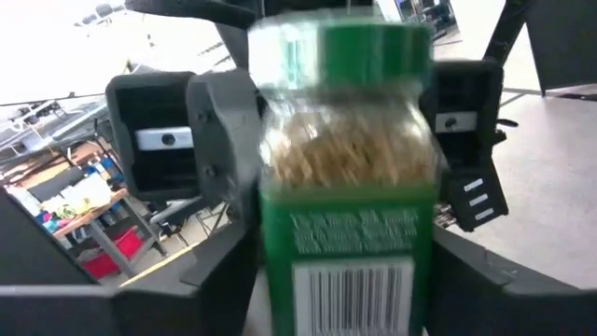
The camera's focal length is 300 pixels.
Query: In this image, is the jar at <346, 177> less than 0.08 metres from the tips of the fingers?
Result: Yes.
